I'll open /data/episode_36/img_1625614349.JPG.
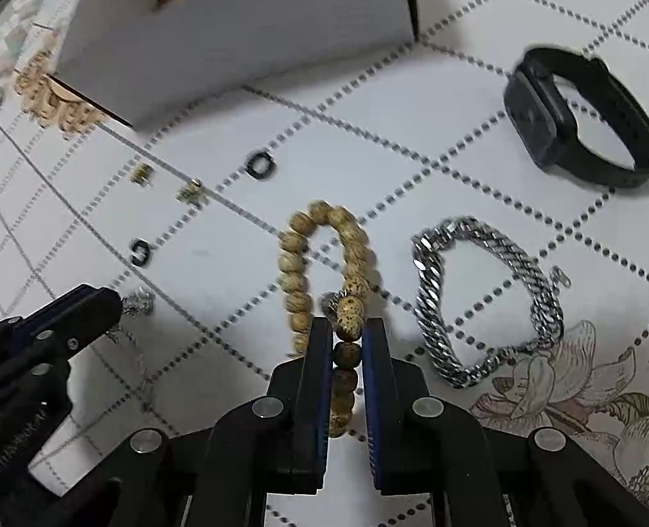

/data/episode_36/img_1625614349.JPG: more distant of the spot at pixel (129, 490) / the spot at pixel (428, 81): the spot at pixel (428, 81)
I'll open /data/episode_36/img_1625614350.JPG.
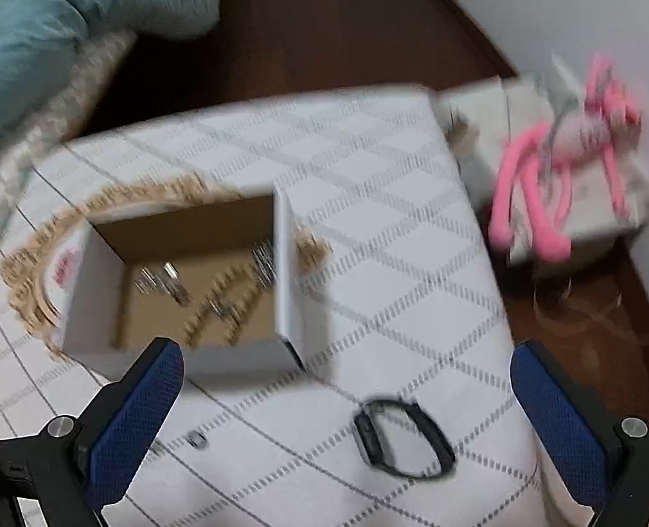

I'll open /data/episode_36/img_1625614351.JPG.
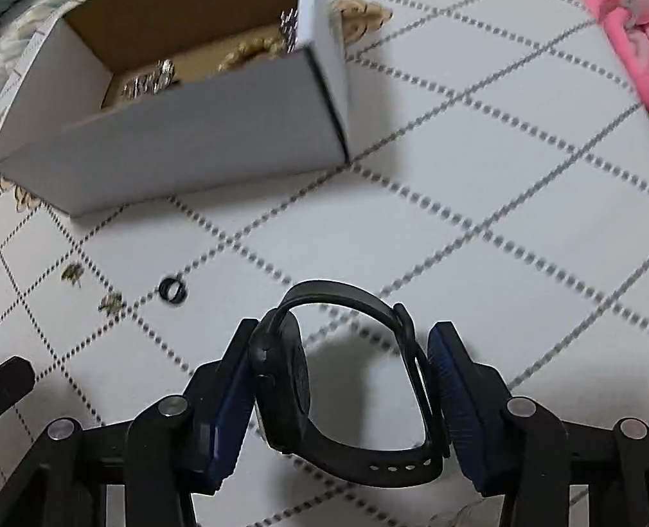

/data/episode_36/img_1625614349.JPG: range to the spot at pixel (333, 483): 0.151 m
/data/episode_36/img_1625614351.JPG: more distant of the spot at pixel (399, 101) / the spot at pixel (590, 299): the spot at pixel (399, 101)
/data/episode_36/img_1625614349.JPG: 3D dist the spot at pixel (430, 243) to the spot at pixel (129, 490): 0.132 m
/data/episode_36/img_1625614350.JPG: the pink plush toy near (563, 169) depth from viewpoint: 0.657 m
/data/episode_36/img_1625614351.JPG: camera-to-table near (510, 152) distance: 0.152 m
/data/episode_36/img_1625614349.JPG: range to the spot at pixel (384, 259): 0.158 m
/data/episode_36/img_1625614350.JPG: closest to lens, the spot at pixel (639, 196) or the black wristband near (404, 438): the black wristband near (404, 438)
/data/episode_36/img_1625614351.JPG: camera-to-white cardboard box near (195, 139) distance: 0.144 m
